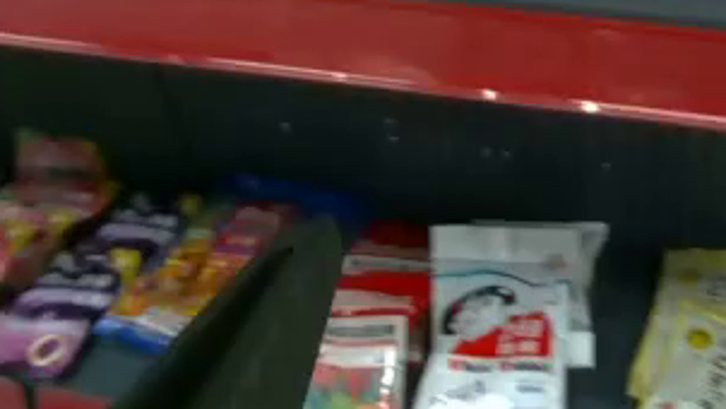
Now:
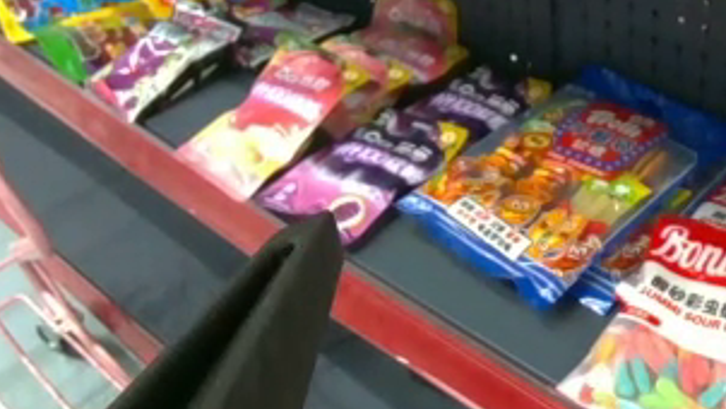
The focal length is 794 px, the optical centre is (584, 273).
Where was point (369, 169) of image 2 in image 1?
[58, 307]
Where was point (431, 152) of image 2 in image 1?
[111, 278]
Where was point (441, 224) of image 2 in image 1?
[137, 335]
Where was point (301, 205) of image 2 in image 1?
[4, 355]
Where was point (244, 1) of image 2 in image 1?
out of view
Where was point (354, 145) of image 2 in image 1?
[38, 290]
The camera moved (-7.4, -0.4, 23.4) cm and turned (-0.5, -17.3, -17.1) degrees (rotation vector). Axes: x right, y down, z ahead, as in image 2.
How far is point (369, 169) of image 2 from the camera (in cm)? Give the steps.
Same point in image 1: (58, 307)
Lens distortion: small
Corrected for the turn = (58, 307) rotated by (0.5, 17.3, 17.1) degrees = (362, 193)
Shift in y = 193 - 169 = 24 px
Pixels from centre = 193 - 273 = -80 px
Depth = (focal length × move down - pixels from centre × move ahead) / shift = (794 × (-0.4) - (-80) × 23.4) / 24 = (-317.6 - (-1872)) / 24 = 1554.4 / 24 = 64.8 cm
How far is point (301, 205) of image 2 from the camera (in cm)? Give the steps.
Same point in image 1: (4, 355)
Lens distortion: small
Corrected for the turn = (4, 355) rotated by (0.5, 17.3, 17.1) degrees = (313, 220)
Shift in y = 220 - 205 = 15 px
Pixels from centre = 220 - 273 = -53 px
Depth = (focal length × move down - pixels from centre × move ahead) / shift = (794 × (-0.4) - (-53) × 23.4) / 15 = (-317.6 - (-1240.2)) / 15 = 922.6 / 15 = 61.5 cm
